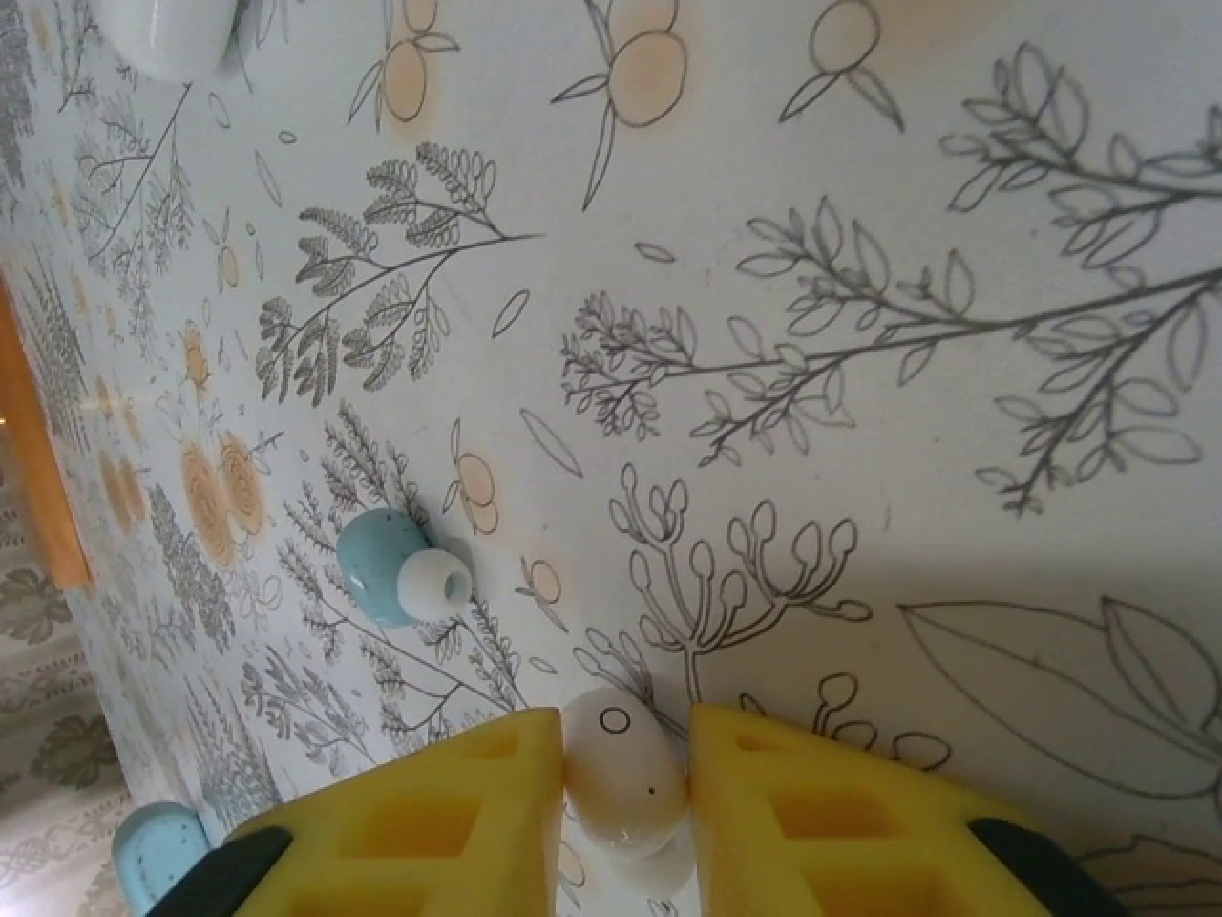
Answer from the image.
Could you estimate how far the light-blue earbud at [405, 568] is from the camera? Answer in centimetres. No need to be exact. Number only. 12
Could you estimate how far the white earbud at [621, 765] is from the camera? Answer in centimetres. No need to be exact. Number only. 9
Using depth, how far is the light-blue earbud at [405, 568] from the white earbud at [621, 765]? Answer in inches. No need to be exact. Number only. 2
